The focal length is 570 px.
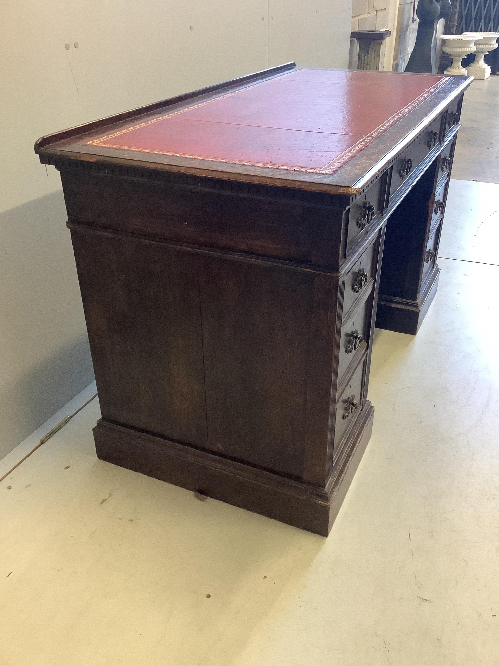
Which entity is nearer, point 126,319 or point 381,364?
point 126,319

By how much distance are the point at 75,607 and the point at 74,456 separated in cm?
58

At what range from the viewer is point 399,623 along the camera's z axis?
54.6 inches

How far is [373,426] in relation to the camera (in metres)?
2.05

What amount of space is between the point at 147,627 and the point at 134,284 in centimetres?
86

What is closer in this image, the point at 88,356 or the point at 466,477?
the point at 466,477

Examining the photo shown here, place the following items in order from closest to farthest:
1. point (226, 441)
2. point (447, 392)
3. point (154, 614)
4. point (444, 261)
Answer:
1. point (154, 614)
2. point (226, 441)
3. point (447, 392)
4. point (444, 261)

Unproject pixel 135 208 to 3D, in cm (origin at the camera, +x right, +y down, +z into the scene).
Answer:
(-28, -31, 142)

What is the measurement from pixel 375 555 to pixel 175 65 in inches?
76.8

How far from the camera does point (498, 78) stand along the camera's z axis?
950cm

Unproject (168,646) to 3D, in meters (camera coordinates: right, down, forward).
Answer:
(-0.19, 0.74, 1.33)

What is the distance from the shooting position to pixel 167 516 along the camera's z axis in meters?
1.68

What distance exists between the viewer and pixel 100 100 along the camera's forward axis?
1.95m

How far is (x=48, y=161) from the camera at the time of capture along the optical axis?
140 centimetres

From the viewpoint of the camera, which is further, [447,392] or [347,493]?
[447,392]

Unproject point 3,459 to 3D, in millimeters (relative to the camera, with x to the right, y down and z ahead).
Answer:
(-820, 422, 1897)

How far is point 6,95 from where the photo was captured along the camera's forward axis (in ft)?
5.32

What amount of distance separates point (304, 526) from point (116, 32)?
1723mm

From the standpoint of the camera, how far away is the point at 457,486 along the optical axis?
179cm

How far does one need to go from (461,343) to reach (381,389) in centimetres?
53

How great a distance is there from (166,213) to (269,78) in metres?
1.26

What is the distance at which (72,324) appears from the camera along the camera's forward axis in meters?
2.09

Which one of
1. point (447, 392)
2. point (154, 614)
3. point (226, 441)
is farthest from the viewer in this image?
point (447, 392)
